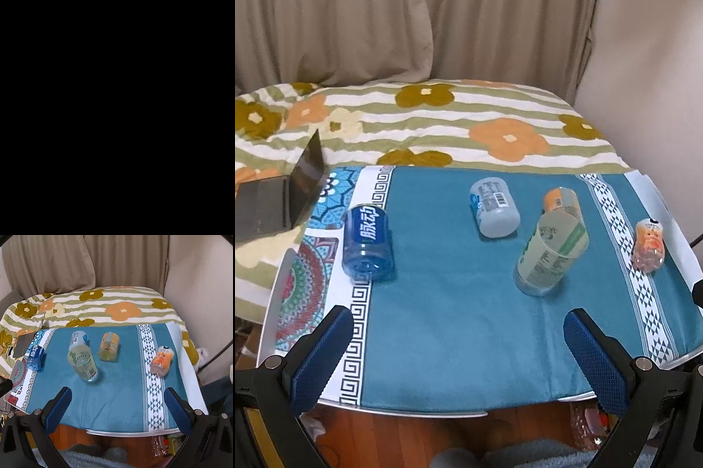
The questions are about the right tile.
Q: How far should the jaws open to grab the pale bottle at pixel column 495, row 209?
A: 6.1 centimetres
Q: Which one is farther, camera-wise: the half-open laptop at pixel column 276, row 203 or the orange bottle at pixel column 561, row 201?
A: the half-open laptop
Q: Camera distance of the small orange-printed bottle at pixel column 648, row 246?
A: 33.5 centimetres
